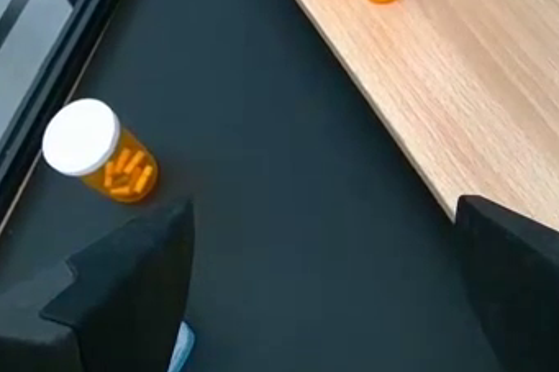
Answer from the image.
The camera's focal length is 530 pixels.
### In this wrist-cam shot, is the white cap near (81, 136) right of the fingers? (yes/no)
No

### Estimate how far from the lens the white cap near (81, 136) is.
29.9 cm

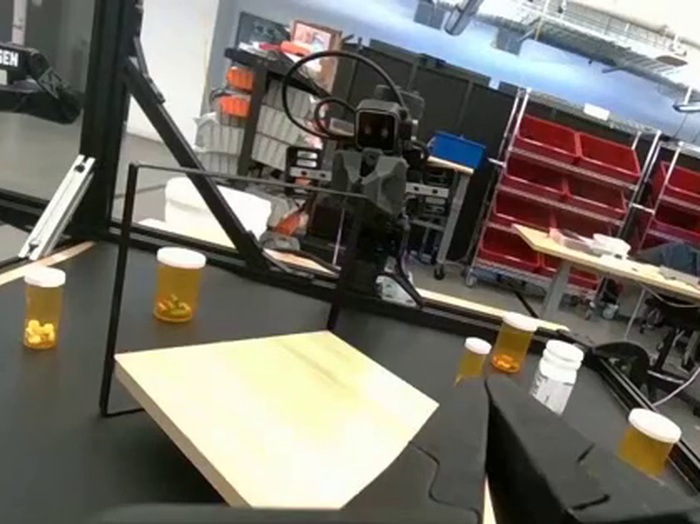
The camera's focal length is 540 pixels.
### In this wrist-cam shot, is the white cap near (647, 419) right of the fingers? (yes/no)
Yes

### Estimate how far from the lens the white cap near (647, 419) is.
49.2 cm

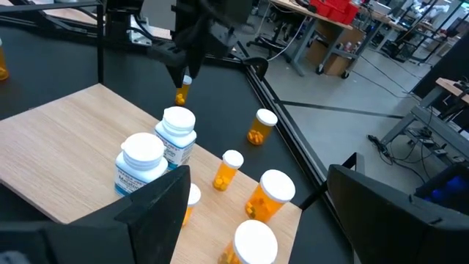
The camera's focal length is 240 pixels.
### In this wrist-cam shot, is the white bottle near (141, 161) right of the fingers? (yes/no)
No

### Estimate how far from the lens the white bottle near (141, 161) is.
23.3 cm

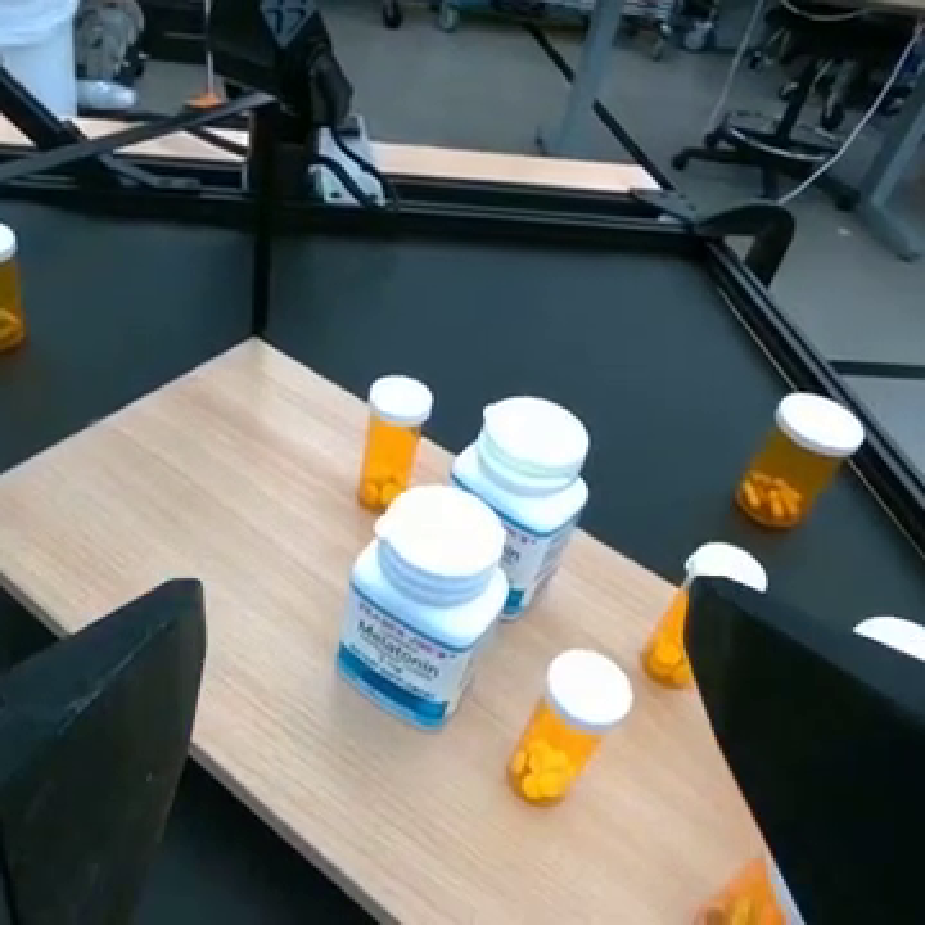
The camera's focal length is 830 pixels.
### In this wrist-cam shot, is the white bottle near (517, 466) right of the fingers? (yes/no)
Yes

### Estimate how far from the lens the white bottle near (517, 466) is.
30.3 cm

